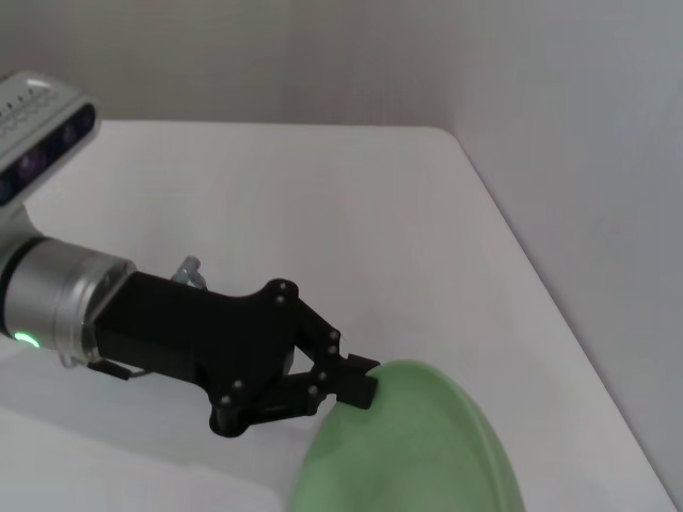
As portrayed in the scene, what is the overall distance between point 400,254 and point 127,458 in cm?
29.6

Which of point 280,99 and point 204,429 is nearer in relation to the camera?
point 204,429

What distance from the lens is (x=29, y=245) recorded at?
0.328 metres

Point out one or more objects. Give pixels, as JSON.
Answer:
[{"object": "plate", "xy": [411, 449]}]

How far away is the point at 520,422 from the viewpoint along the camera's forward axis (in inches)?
19.52

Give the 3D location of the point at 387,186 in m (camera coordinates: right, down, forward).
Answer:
(0.041, -0.075, 0.675)

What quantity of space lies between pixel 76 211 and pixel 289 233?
0.187m

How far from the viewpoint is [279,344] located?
325mm

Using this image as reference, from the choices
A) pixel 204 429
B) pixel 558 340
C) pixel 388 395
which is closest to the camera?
pixel 388 395

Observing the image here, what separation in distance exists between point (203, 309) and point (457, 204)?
398 millimetres

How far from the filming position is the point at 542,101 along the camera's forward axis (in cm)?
59.9

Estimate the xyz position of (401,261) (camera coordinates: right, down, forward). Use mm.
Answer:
(49, 4, 598)

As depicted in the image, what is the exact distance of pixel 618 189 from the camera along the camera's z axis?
0.517 meters

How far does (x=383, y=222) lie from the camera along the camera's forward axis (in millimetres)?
633

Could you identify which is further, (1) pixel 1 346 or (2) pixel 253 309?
(1) pixel 1 346

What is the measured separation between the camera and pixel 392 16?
0.839 metres

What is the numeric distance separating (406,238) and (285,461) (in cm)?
25.9

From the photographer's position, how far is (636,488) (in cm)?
47.3
